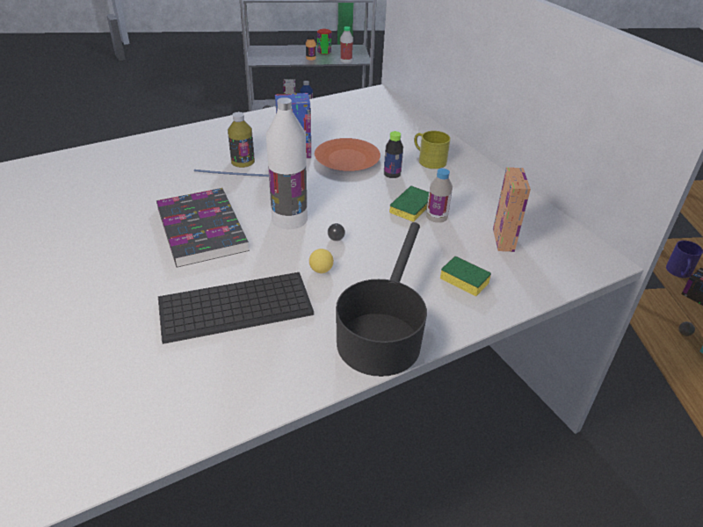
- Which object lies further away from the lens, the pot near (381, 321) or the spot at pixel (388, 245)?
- the spot at pixel (388, 245)
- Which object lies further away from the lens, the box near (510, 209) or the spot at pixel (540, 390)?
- the spot at pixel (540, 390)
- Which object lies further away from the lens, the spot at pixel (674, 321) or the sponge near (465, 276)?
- the spot at pixel (674, 321)
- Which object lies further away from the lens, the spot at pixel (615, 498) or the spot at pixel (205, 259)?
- the spot at pixel (615, 498)
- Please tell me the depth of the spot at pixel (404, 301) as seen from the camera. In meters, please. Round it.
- about 1.2 m
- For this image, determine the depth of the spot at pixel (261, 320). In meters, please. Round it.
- about 1.2 m
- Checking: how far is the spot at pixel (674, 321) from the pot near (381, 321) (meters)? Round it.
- about 1.4 m
